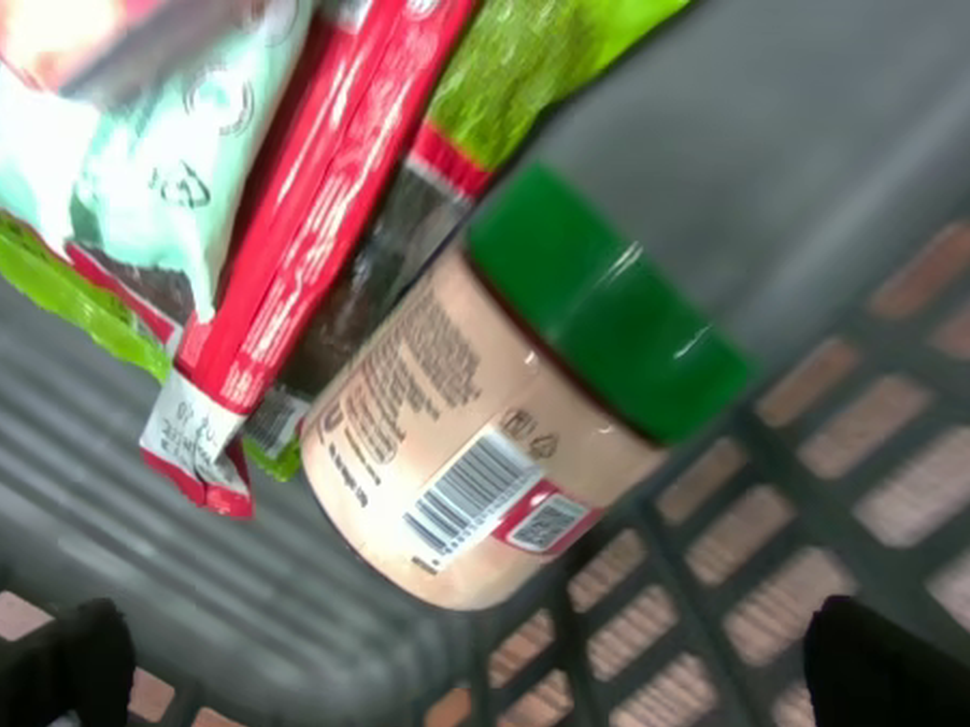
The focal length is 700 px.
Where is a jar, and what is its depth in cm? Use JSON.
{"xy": [540, 368], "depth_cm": 12.6}
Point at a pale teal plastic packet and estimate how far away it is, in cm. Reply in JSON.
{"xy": [123, 179], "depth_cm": 13.5}
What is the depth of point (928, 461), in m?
0.13
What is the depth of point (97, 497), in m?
0.22
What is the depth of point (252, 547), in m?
0.22
